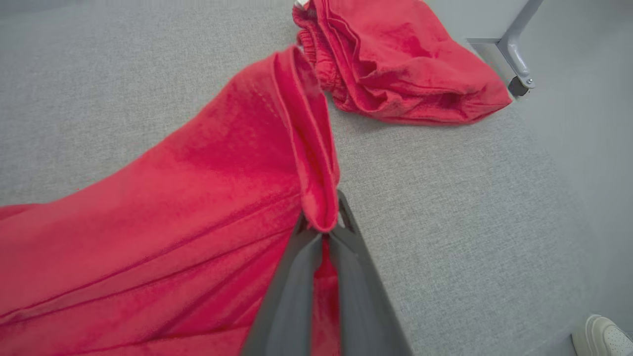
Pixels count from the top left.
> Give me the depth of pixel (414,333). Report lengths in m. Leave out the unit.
0.151
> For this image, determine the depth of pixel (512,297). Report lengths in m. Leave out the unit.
0.160
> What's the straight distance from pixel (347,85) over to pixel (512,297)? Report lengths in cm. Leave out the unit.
18.6
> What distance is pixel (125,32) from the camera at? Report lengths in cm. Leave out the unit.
23.8
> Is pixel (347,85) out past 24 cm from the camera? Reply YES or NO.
NO
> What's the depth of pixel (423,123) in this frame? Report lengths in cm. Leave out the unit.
20.7
